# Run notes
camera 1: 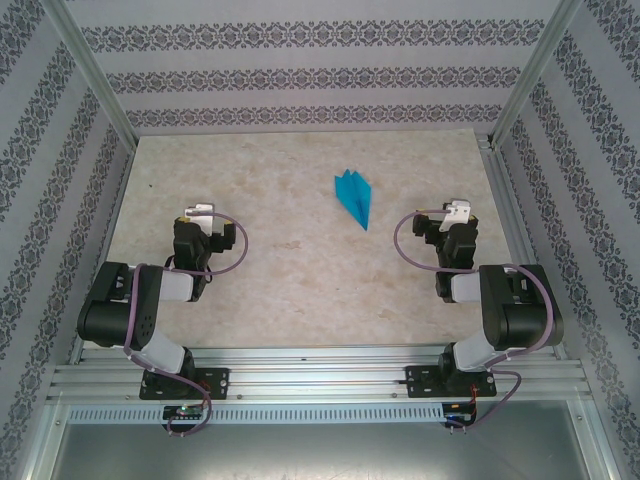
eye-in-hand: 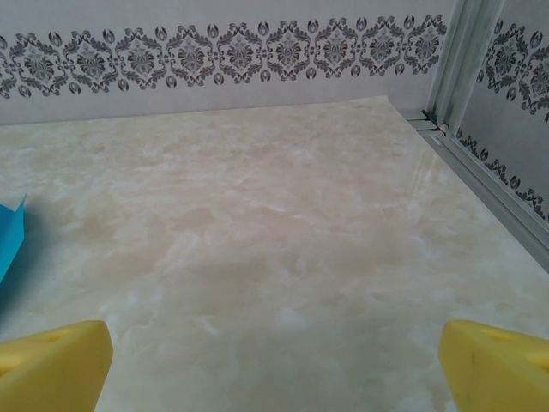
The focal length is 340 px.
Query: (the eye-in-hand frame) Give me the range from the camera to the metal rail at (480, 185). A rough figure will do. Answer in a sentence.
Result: It's roughly 35 cm from the lens.
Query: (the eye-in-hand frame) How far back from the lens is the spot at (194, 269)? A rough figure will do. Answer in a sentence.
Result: That's 24 cm.
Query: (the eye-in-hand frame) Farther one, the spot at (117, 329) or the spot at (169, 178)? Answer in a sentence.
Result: The spot at (169, 178) is more distant.
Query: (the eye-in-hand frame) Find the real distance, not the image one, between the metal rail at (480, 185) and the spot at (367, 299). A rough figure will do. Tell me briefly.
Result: 21 cm
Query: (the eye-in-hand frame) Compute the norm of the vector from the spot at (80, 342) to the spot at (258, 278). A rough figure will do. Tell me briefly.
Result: Roughly 16 cm in a straight line.
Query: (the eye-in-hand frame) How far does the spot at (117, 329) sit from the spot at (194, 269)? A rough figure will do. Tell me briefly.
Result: Around 6 cm, point to point.
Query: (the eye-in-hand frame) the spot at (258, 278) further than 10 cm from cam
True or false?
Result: true
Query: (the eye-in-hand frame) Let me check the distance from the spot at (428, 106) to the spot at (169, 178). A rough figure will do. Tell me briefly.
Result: Straight line: 38 cm.
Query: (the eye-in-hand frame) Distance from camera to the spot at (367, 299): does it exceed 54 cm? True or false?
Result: false
